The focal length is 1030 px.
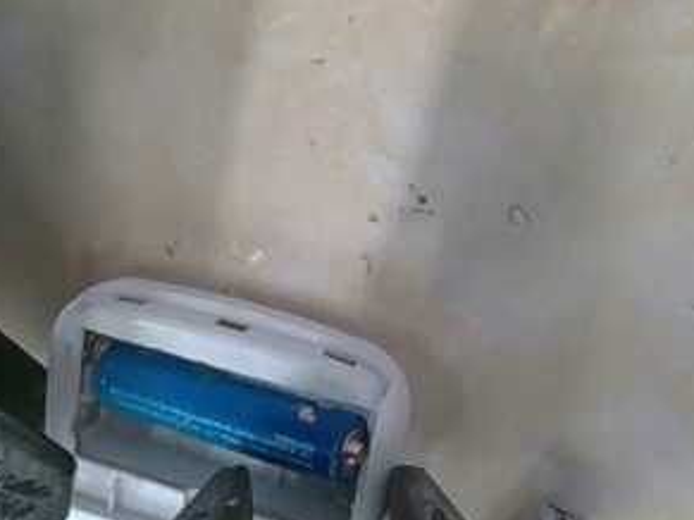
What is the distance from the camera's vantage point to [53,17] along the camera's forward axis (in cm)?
15.2

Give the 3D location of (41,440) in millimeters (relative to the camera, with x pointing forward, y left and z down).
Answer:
(141, 42, 25)

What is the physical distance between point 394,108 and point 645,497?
6.5 centimetres

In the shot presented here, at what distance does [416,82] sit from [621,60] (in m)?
0.026

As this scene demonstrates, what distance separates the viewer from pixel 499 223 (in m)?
0.140

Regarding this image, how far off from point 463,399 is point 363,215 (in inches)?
1.20

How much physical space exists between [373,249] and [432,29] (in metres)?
0.031

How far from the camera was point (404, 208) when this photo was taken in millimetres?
144

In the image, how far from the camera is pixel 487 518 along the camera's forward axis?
15.4 cm

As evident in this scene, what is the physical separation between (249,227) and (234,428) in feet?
0.096

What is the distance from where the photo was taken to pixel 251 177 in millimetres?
150

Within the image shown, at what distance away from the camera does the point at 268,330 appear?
0.490 feet

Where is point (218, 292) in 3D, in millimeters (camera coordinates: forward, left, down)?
(157, 20, 5)

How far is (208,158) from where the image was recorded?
0.495 ft

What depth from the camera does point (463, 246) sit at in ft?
0.469

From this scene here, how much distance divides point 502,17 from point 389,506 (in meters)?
0.067

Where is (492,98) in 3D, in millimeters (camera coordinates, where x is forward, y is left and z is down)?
(136, -19, -21)

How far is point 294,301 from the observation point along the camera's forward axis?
153 mm
